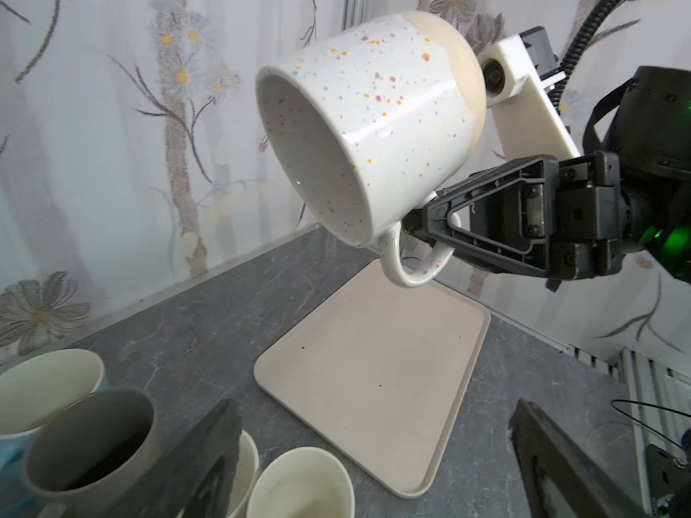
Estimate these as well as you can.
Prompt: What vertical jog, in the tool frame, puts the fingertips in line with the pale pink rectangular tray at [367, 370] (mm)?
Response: down by 304 mm

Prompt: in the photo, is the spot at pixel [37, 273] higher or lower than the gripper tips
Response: higher

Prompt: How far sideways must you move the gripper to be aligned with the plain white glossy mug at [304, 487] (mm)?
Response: left by 67 mm

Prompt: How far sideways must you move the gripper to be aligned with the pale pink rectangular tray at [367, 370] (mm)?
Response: left by 14 mm

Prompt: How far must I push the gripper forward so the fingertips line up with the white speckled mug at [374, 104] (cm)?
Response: 6.9 cm

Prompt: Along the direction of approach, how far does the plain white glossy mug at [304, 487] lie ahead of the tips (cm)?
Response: 10.1 cm

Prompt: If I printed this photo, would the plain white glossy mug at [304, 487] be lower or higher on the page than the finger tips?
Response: lower

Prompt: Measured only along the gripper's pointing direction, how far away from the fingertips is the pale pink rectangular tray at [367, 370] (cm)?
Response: 28.2 cm

